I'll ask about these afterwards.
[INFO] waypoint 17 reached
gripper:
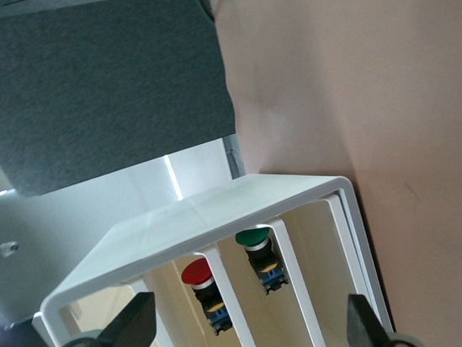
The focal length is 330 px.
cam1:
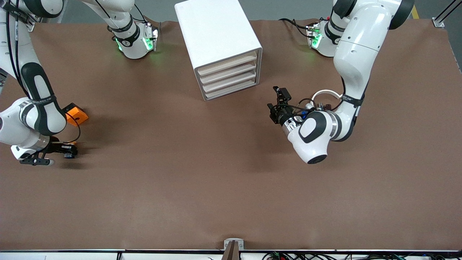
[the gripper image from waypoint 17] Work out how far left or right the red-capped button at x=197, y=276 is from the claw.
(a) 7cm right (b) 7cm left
b
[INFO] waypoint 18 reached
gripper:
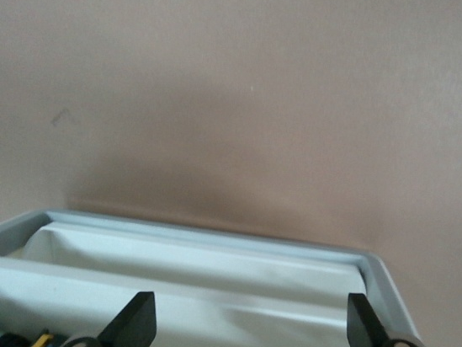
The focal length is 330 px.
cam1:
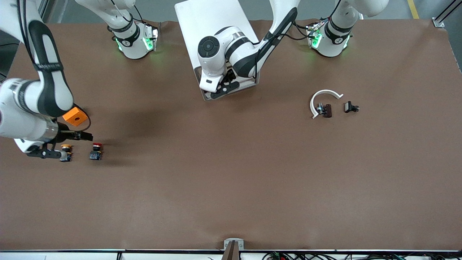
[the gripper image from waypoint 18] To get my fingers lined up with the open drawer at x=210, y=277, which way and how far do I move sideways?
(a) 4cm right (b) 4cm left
b
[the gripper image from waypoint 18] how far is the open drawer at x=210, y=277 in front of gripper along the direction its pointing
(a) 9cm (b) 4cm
a
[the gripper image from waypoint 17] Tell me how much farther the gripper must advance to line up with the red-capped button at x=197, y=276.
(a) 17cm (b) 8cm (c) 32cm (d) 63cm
a
